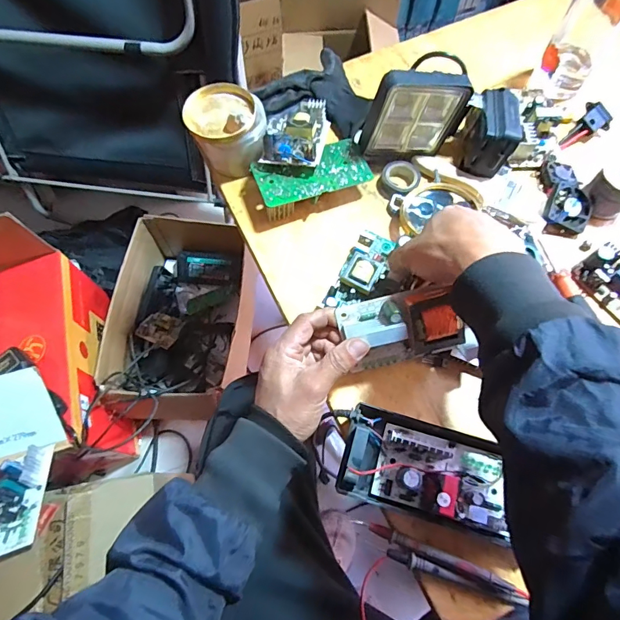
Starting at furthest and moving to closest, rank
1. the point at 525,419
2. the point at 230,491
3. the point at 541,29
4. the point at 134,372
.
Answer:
the point at 134,372 → the point at 541,29 → the point at 230,491 → the point at 525,419

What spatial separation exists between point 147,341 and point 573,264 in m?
0.797

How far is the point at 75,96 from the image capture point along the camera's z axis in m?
0.829

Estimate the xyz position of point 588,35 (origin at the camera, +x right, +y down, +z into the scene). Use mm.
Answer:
(357, -352, 543)

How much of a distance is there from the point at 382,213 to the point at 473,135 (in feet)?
0.463

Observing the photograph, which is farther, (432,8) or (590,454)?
(432,8)

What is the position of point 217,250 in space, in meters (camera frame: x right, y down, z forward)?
(-0.228, -0.146, 1.046)

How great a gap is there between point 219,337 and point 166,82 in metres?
0.521

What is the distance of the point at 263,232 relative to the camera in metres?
0.519

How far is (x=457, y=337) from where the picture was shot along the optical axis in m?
0.394

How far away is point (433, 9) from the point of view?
3.845 ft

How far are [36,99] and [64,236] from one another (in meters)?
0.372

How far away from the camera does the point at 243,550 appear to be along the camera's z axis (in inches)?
13.13

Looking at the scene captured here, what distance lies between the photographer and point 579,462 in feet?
0.691

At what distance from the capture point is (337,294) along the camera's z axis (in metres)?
0.473

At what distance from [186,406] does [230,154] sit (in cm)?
64.5

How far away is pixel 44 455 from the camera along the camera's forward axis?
0.654 metres

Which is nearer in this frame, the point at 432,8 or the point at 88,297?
the point at 88,297

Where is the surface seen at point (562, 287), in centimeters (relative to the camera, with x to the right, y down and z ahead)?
(27.7, -2.5, 46.3)

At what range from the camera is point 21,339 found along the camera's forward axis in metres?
0.769

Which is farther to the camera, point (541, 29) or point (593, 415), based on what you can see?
point (541, 29)

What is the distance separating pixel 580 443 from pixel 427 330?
0.179m

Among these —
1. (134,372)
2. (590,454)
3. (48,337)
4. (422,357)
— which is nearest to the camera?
(590,454)
